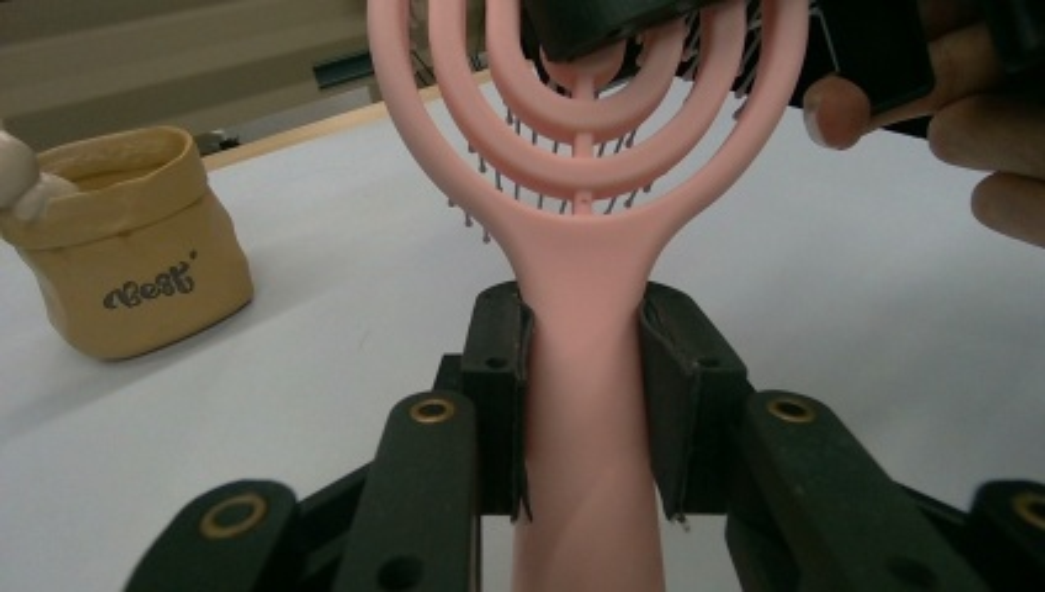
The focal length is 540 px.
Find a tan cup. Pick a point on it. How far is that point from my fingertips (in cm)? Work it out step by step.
Where the fingertips would meet: at (568, 331), depth ≈ 11.4 cm
Tan cup: at (131, 252), depth ≈ 21.3 cm
Forward = object depth − fingertip depth = 21.3 − 11.4 = 9.9 cm
Right of the fingertips ≈ -16.7 cm
Down from the fingertips ≈ -2.5 cm
Straight-line distance = √(forward² + right² + down²) = √(9.9² + (-16.7)² + (-2.5)²) = 19.6 cm
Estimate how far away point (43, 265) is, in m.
0.207
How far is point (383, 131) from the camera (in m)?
0.427
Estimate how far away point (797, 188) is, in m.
0.307
